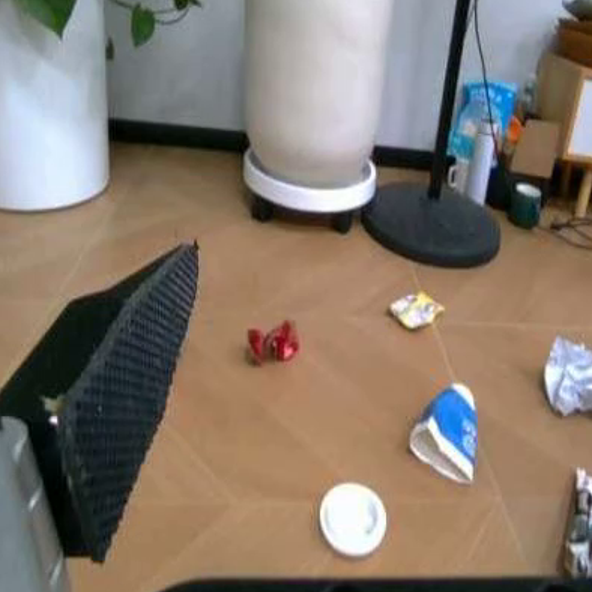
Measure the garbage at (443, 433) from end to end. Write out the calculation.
Physical span ≈ 11.4 cm
Edge pixels: (409, 433), (477, 433)
Span in pixels = 477 − 409 = 68 px
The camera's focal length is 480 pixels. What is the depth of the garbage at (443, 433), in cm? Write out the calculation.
Depth = focal length × physical span / span in pixels = 480 × 11.4 / 68 = 80.5 cm
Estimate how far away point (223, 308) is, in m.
1.033
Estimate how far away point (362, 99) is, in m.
1.258
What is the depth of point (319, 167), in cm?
127.3
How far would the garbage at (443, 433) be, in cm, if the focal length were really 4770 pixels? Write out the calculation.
Depth = focal length × physical span / span in pixels = 4770 × 11.4 / 68 = 799.7 cm
